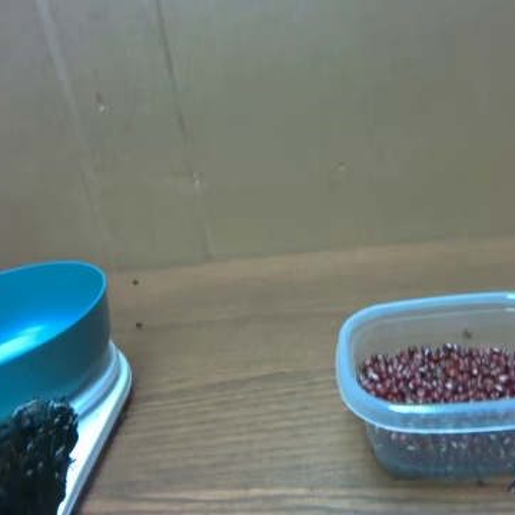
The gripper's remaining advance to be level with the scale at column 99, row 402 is 20.8 centimetres.
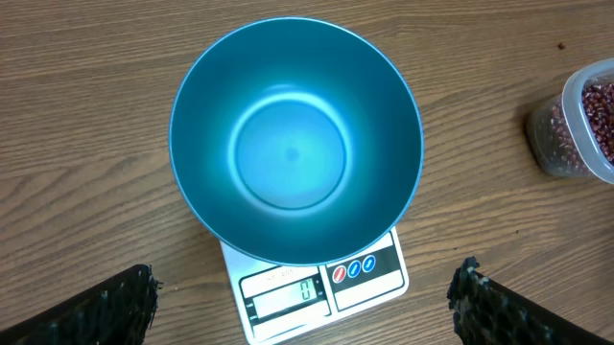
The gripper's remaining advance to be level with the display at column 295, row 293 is 12.1 centimetres.
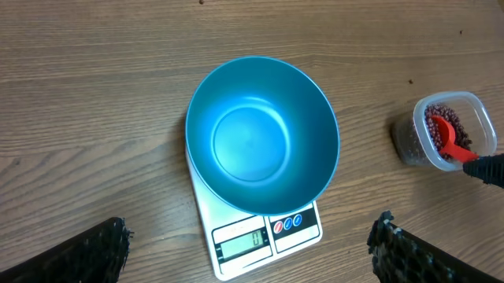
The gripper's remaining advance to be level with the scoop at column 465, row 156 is 26.1 centimetres.
